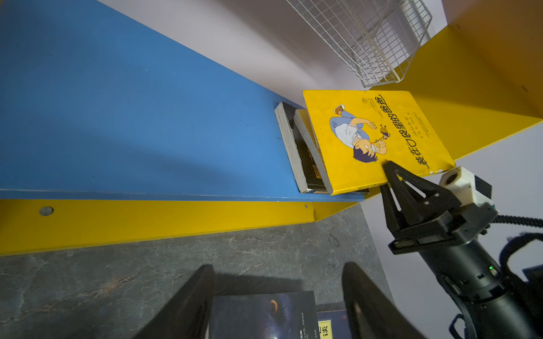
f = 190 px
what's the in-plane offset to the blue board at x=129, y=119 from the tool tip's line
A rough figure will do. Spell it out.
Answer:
left by one hundred twenty-four millimetres and up by forty-nine millimetres
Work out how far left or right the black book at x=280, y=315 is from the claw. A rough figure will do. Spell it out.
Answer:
right by ten millimetres
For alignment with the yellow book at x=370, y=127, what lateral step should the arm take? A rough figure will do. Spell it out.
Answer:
right by one hundred forty-three millimetres
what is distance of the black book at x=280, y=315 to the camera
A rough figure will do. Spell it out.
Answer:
two hundred ninety-two millimetres
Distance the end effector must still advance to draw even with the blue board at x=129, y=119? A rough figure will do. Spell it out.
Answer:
one hundred four millimetres
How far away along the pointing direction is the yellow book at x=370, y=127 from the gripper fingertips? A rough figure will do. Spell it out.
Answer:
two hundred eleven millimetres
